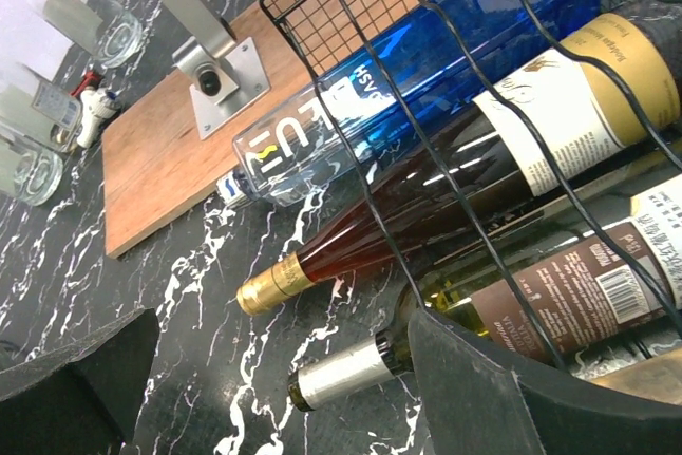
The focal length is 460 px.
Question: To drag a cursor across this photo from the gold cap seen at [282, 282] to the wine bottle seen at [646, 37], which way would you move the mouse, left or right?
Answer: right

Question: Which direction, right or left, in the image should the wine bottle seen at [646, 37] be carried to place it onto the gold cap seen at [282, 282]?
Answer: left

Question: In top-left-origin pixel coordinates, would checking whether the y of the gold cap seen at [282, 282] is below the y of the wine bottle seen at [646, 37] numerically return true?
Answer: no

